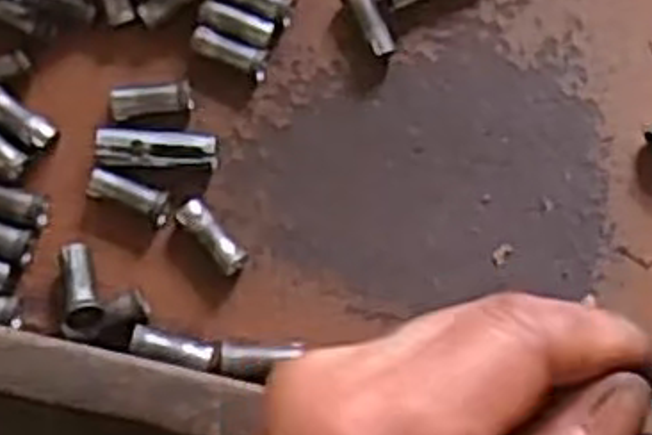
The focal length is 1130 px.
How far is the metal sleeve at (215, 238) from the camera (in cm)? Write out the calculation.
Opposite edges: (181, 204), (242, 270)
Real size ≈ 2.8 cm
Size in pixels = sqrt((242 - 181)^2 + (270 - 204)^2) = 90 px
Depth = focal length * real size / size in pixels = 1130 * 2.8 / 90 = 35.2 cm
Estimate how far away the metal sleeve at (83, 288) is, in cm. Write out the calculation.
Opposite edges: (78, 242), (84, 333)
Real size ≈ 2.7 cm
Size in pixels = sqrt((84 - 78)^2 + (333 - 242)^2) = 91 px
Depth = focal length * real size / size in pixels = 1130 * 2.7 / 91 = 33.5 cm
